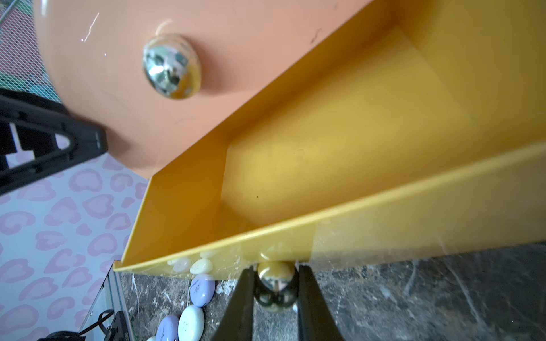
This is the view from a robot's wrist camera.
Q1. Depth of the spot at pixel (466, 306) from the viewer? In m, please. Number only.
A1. 0.143

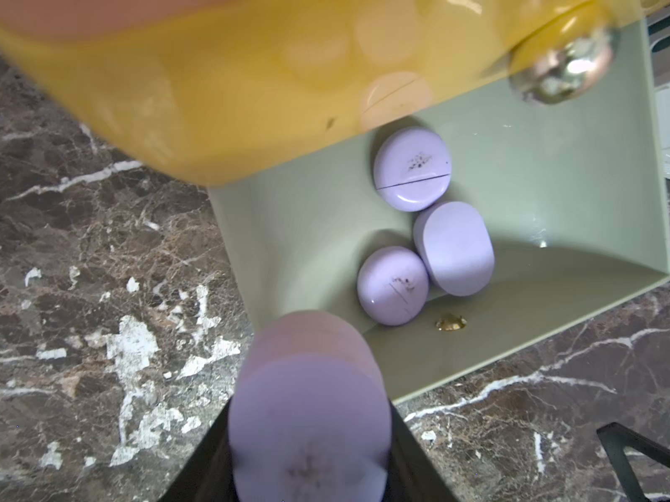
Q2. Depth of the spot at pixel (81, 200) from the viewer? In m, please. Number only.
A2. 0.171

